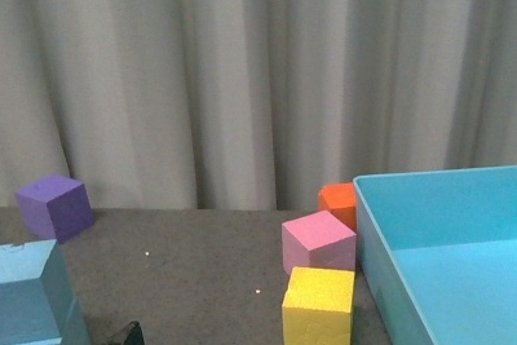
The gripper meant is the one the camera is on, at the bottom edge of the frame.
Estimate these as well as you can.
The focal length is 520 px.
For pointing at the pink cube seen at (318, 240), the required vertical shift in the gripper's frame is down.
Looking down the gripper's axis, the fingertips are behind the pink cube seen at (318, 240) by 36.8 cm.
